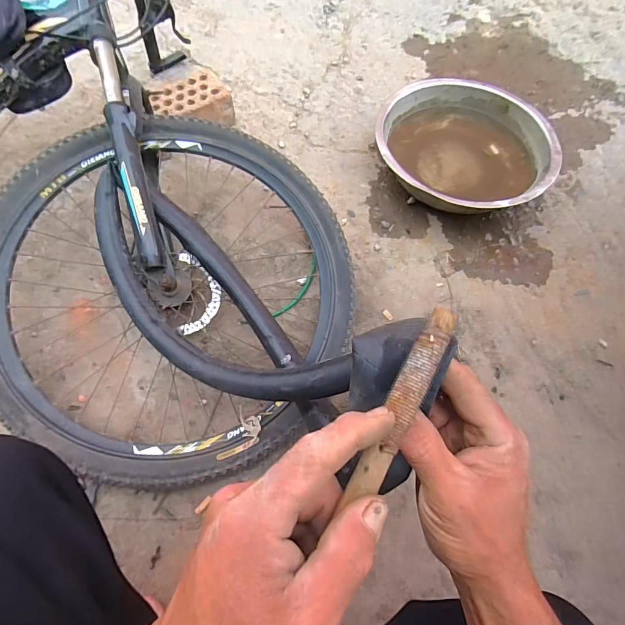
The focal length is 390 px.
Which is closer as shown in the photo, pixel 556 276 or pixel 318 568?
pixel 318 568

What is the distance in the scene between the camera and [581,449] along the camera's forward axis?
0.665 meters

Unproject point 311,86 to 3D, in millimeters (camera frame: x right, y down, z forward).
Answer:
(-3, -616, 1056)

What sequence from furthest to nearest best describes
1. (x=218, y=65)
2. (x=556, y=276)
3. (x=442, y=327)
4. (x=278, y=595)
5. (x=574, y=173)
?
(x=218, y=65) → (x=574, y=173) → (x=556, y=276) → (x=442, y=327) → (x=278, y=595)

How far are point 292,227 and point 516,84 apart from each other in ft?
2.542

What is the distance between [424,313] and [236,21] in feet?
3.563

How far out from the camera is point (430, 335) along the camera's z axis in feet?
0.738

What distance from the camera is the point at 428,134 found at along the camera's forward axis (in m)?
0.936

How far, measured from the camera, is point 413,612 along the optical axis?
40.3 centimetres

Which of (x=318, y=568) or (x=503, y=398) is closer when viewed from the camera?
(x=318, y=568)

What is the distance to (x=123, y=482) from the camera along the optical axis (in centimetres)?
59.7

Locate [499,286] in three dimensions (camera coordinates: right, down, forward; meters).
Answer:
(0.385, -0.055, 0.795)

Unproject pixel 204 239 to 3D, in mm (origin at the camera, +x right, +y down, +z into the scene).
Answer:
(-187, -126, 672)

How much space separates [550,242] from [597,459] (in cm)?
44.4

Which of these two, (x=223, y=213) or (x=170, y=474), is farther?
(x=223, y=213)

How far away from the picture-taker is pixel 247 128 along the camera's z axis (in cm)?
99.0

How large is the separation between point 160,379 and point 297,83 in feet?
2.828

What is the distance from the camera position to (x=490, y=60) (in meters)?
1.098

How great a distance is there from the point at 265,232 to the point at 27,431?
1.800 ft

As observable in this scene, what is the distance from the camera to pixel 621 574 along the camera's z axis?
0.597 meters

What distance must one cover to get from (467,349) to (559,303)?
0.226 meters

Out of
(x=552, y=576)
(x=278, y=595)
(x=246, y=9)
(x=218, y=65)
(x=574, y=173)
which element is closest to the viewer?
(x=278, y=595)

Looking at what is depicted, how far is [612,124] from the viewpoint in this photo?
3.229ft
